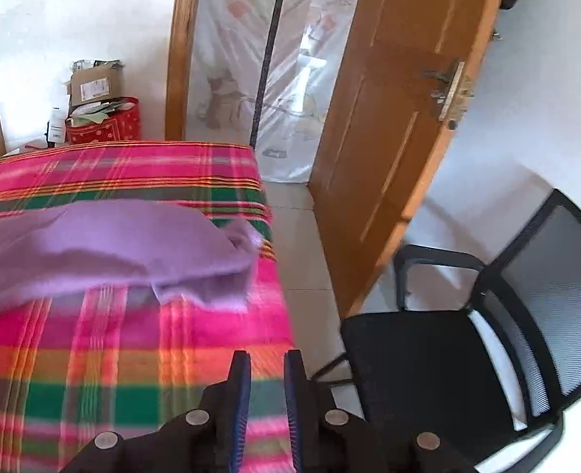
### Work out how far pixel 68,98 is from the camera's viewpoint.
89.0 cm, roughly.

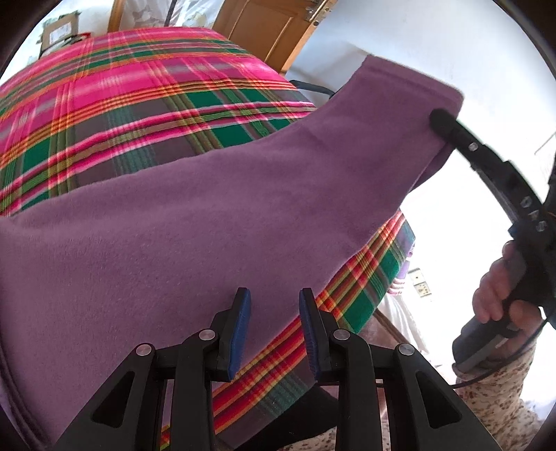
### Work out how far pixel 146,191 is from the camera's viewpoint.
11.8 cm, roughly.

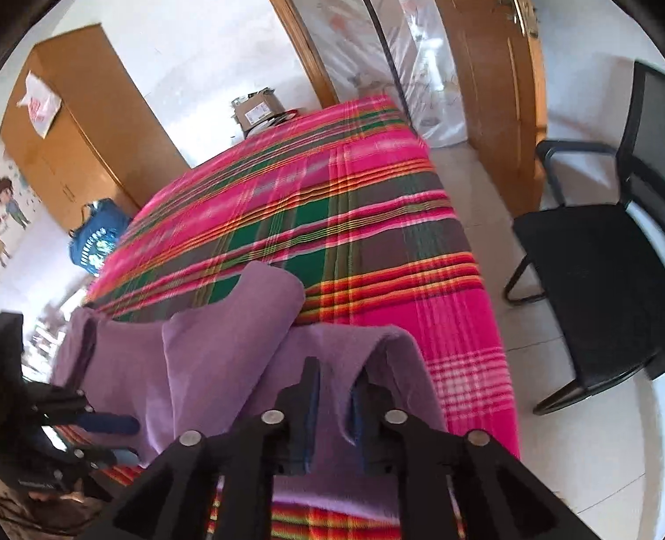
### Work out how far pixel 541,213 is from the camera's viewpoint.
51.4 cm, roughly.

